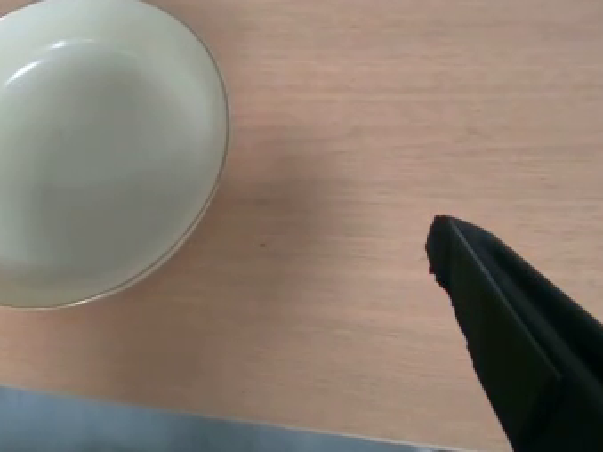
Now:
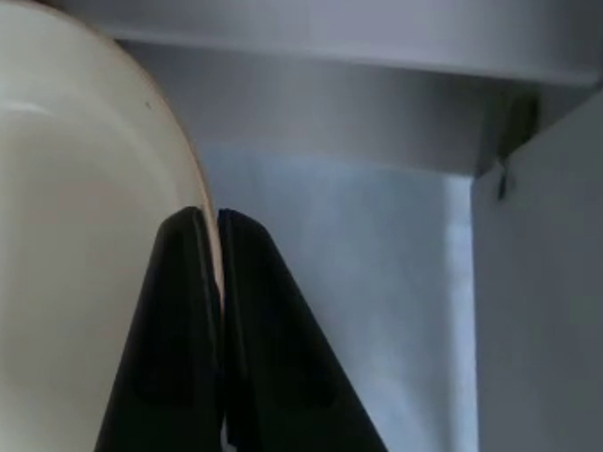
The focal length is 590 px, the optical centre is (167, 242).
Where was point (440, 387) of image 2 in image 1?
out of view
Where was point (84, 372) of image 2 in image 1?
out of view
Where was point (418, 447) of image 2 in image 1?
out of view
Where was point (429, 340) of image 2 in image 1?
out of view
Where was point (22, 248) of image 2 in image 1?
out of view
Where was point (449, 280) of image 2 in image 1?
out of view
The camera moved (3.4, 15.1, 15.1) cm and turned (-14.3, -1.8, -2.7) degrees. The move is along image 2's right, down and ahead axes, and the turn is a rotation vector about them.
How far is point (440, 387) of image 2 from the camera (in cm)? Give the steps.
In image 1: out of view, so can't triangulate
Depth ≈ 74.9 cm
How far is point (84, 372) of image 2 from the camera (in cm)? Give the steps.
In image 1: out of view, so can't triangulate
Depth ≈ 14.8 cm
